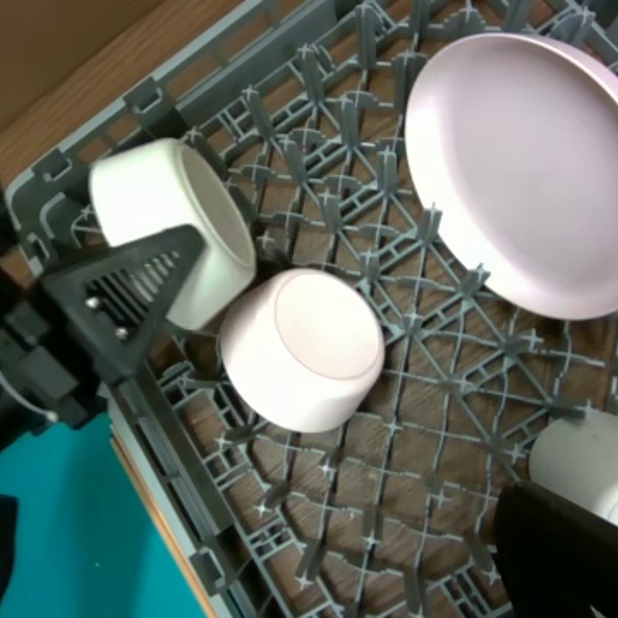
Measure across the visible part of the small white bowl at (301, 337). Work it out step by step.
Real size: about 10.9 cm
Opposite edges: (248, 404), (357, 295)
Size in the image = sqrt((357 - 248)^2 + (404 - 295)^2) = 154 px
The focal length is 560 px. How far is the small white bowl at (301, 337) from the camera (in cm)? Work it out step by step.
Depth = focal length * real size / size in the image = 560 * 10.9 / 154 = 39.6 cm
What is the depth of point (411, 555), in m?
0.424
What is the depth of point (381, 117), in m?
0.477
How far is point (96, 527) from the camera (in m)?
0.501
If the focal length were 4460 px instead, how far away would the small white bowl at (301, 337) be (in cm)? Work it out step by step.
Depth = focal length * real size / size in the image = 4460 * 10.9 / 154 = 315.7 cm
